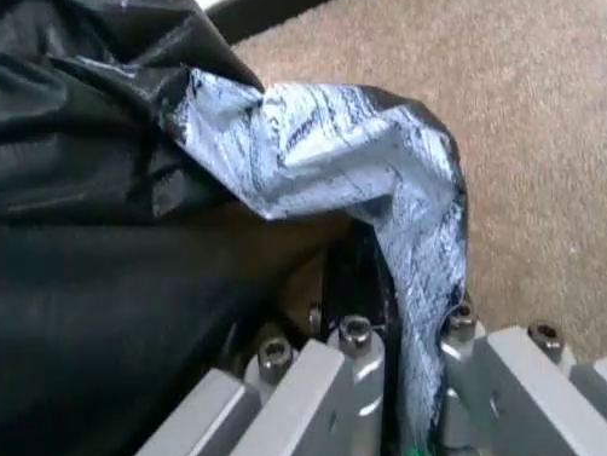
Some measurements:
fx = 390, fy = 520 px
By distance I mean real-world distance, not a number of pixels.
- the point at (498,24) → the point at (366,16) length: 157 mm
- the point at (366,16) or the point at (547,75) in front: the point at (547,75)
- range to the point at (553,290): 259 mm
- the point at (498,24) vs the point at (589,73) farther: the point at (498,24)
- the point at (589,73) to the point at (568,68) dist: 16 mm
